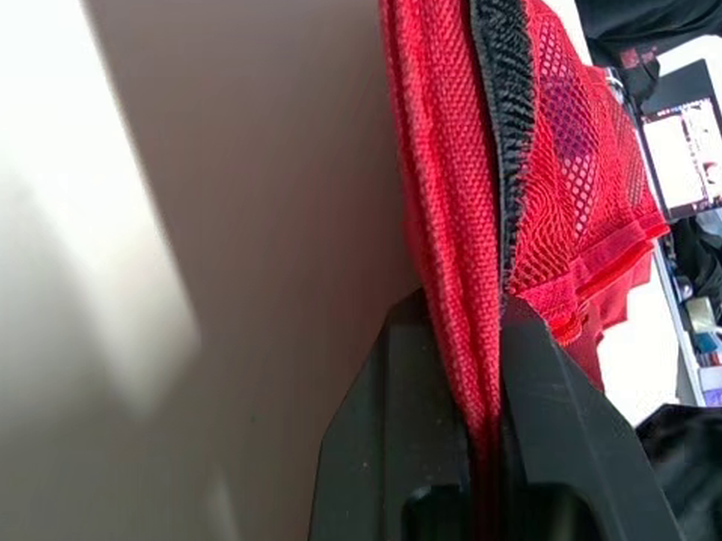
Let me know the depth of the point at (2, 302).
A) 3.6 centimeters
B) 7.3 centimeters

B)

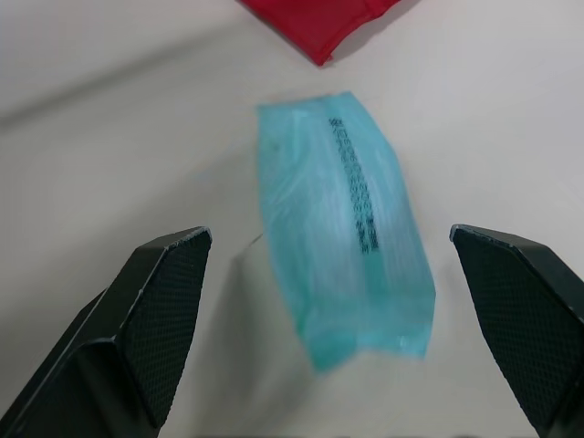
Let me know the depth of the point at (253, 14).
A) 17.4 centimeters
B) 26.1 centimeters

A)

